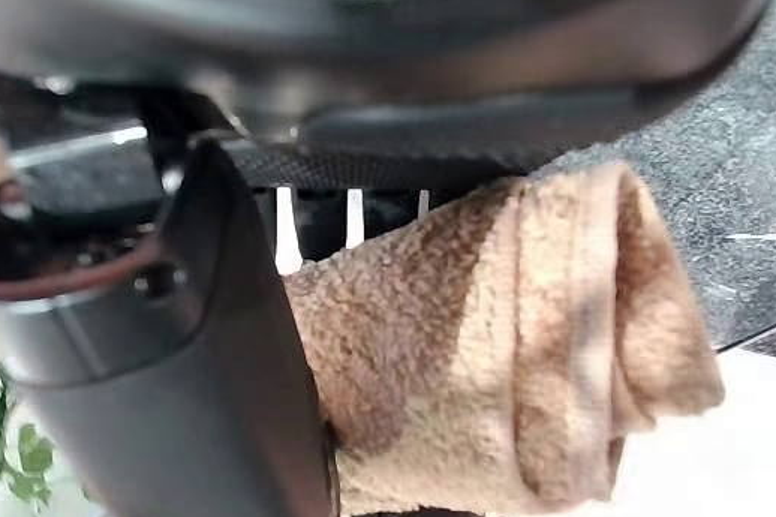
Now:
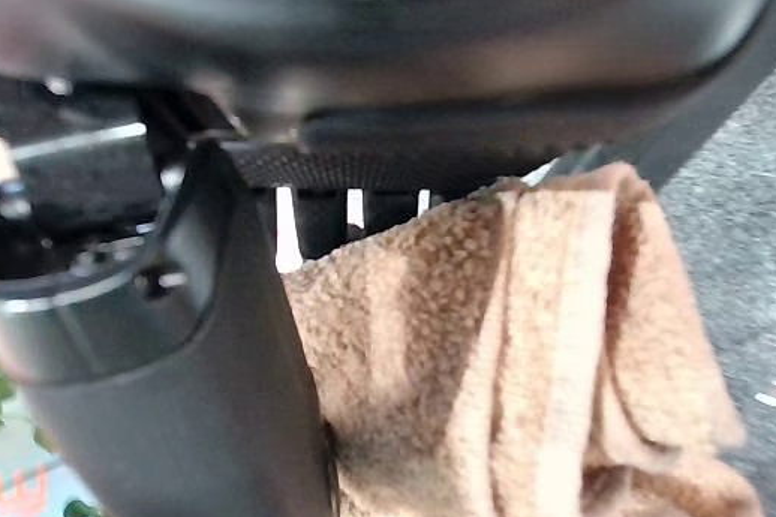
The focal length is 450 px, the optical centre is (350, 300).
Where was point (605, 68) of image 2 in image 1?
on the gripper
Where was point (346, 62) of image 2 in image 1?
on the gripper
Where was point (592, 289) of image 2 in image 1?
moved
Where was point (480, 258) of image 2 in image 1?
moved
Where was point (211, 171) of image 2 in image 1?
on the gripper
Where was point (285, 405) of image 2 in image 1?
on the gripper
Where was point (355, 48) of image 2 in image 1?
on the gripper
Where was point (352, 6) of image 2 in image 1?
on the gripper
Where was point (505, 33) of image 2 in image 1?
on the gripper
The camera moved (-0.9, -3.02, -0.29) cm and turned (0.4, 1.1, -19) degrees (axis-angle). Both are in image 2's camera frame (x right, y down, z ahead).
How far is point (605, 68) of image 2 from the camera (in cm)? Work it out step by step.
Same point in image 1: it moves with the camera, so can't triangulate
Estimated depth ≈ 5.1 cm
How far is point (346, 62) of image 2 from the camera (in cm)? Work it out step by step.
Same point in image 1: it moves with the camera, so can't triangulate
Estimated depth ≈ 4.9 cm
